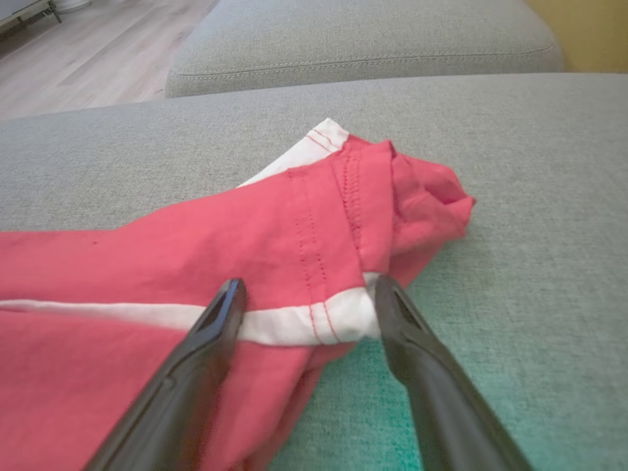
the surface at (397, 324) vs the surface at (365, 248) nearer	the surface at (397, 324)
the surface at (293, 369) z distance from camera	9.1 cm
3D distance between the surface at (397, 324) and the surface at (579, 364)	7.3 cm
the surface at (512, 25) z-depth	42.7 cm
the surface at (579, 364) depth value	10.5 cm
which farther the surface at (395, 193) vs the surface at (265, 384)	the surface at (395, 193)
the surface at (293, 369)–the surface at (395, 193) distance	7.1 cm
